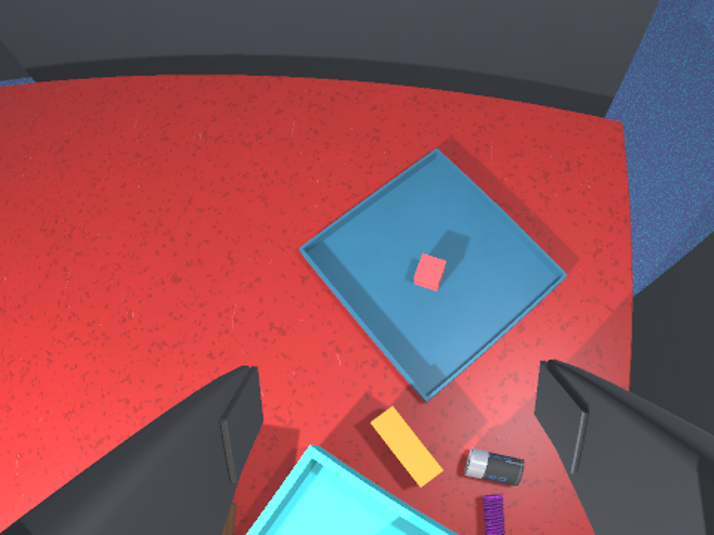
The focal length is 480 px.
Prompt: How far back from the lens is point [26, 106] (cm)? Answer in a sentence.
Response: The camera is separated from point [26, 106] by 67.3cm.

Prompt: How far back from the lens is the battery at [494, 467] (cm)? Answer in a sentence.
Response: The camera is separated from the battery at [494, 467] by 38.4cm.

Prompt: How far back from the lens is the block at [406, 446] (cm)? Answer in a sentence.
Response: The camera is separated from the block at [406, 446] by 38.8cm.

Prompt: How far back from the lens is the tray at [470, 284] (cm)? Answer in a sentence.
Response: The camera is separated from the tray at [470, 284] by 47.3cm.

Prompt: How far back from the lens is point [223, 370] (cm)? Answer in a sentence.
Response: The camera is separated from point [223, 370] by 46.9cm.

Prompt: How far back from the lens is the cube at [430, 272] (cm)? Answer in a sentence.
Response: The camera is separated from the cube at [430, 272] by 45.6cm.

